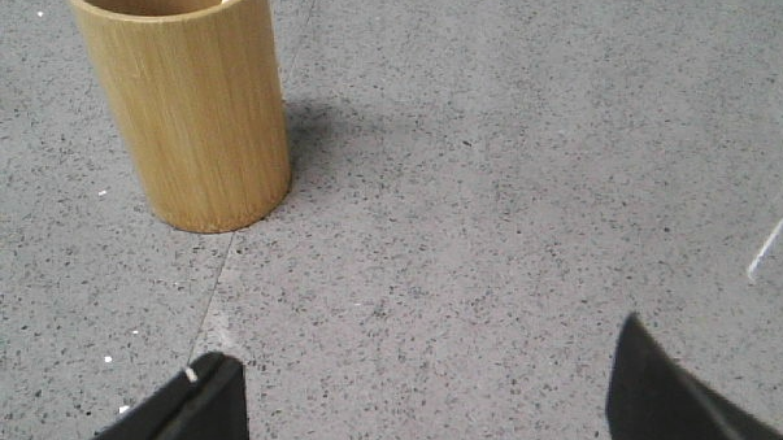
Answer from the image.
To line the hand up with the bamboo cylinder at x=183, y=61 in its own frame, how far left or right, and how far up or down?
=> 0.098 m to the left; 0.038 m up
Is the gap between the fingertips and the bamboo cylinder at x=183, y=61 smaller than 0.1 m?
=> no
